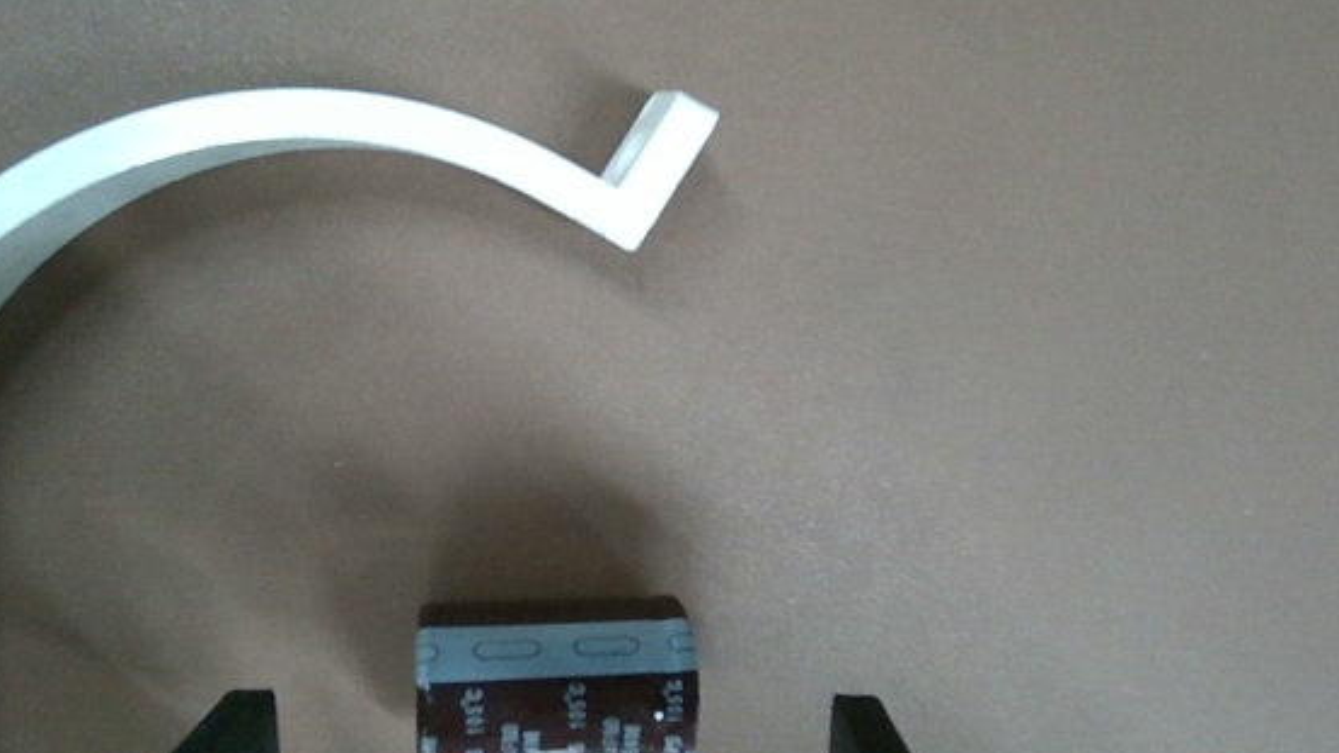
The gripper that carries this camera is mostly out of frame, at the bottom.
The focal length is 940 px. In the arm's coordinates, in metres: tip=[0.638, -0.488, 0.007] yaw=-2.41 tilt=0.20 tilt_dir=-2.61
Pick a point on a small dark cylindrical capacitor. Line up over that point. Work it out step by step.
Small dark cylindrical capacitor: at (553, 691)
Going straight down, the gripper lands at: (554, 747)
Gap right in the image ≈ -0.002 m
Gap up in the image ≈ 0.020 m
Image right, in the arm's axes = (cos(yaw), sin(yaw)) = (cos(-2.41), sin(-2.41)) = (-0.744, -0.668)
Image up, in the arm's axes = (-sin(yaw), cos(yaw)) = (0.668, -0.744)
Move = gap right · image right + gap up · image up = -0.002 · (-0.744, -0.668) + 0.020 · (0.668, -0.744) = (0.015, -0.014) m
Target = tip + move = (0.638, -0.488) + (0.015, -0.014) = (0.653, -0.502) m
Length of the move = √(0.015² + (-0.014)²) = 0.021 m
Lined up to begin with (within 0.02 m)? 0.021 ≥ 0.02, so no
